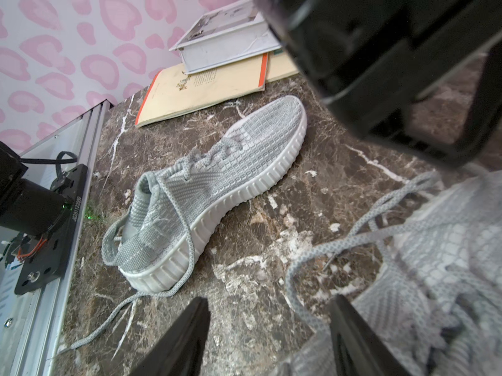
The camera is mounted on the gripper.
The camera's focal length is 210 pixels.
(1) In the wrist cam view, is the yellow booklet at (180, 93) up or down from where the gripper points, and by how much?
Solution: Nudge it 6.1 centimeters up.
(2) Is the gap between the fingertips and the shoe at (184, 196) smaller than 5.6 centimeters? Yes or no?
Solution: No.
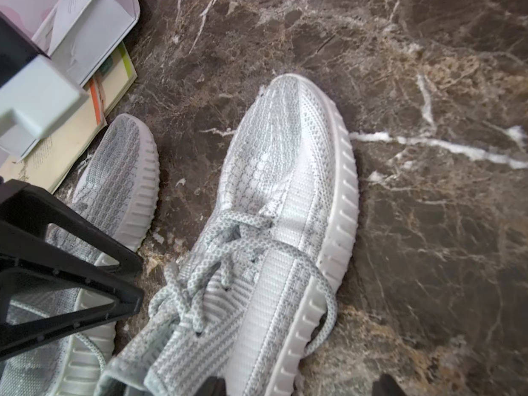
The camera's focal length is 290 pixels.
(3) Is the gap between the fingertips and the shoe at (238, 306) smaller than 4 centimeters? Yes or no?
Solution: No.
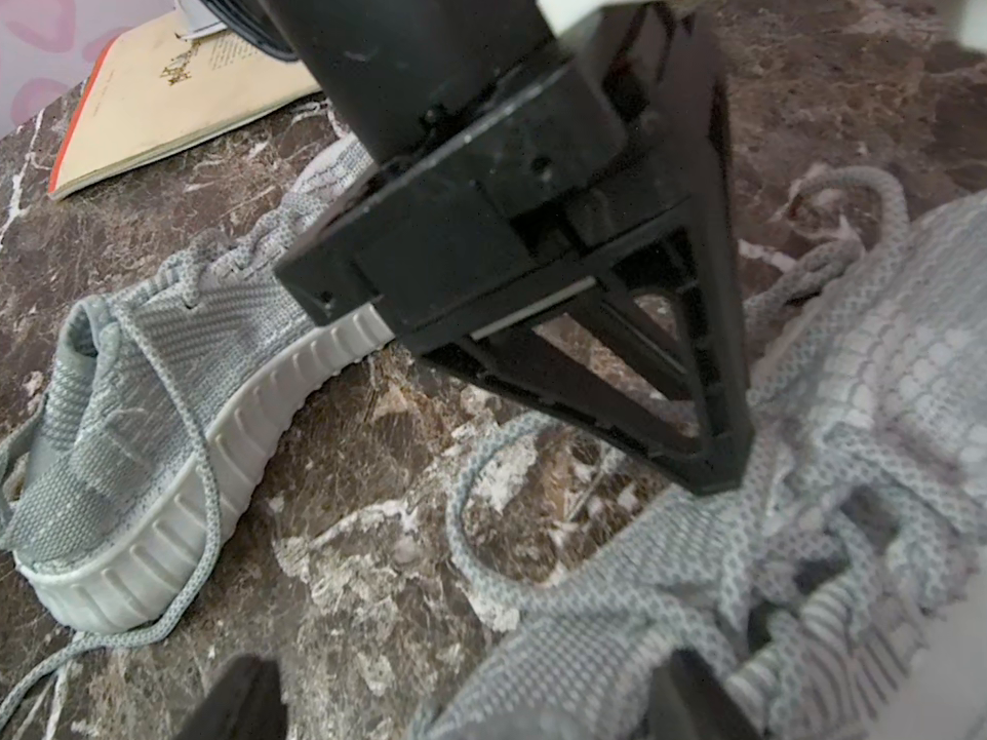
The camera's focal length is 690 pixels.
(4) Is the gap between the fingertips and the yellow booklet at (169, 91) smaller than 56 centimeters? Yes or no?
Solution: Yes.
